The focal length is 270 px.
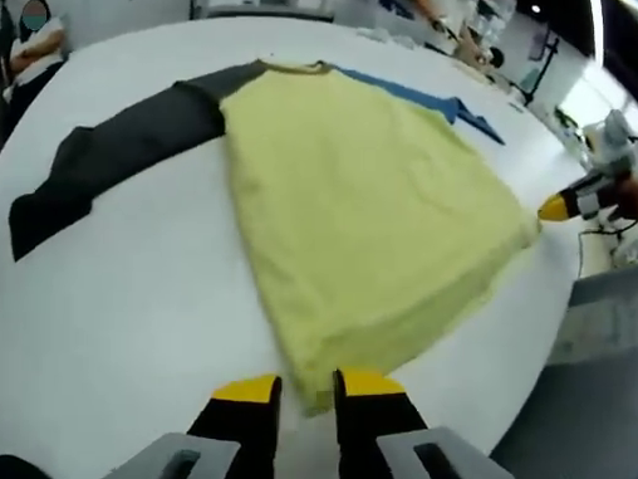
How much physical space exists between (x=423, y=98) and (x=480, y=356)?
17.29 inches

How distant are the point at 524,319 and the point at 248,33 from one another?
77.7 cm

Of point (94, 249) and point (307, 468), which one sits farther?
point (94, 249)

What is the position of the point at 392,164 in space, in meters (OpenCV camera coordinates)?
(0.073, -0.074, 0.249)

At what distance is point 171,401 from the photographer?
10.1 centimetres

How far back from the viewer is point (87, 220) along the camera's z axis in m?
0.142

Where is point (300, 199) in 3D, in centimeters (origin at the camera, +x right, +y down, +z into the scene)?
(-1.3, -2.9, 19.2)

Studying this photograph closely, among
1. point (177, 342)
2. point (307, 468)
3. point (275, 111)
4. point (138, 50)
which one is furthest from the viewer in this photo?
point (138, 50)

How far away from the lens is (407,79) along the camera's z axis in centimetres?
50.1

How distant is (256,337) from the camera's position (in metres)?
0.134

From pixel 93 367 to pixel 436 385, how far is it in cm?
20.5

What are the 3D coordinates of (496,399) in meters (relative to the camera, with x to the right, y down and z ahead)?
(0.134, 0.115, 0.138)

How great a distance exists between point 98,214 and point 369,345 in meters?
0.207

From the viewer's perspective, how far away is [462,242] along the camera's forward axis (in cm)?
20.3

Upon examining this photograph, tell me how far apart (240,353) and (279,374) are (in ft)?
0.076

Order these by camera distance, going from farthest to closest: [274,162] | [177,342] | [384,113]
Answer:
[384,113], [274,162], [177,342]

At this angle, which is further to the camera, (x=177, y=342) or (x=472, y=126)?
(x=472, y=126)

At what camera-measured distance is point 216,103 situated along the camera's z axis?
0.250m

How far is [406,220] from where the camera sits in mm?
202

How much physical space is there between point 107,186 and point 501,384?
0.345m

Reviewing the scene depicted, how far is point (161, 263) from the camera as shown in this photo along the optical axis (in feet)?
0.468

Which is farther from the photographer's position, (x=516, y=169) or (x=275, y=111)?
(x=516, y=169)

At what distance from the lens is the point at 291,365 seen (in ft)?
0.418
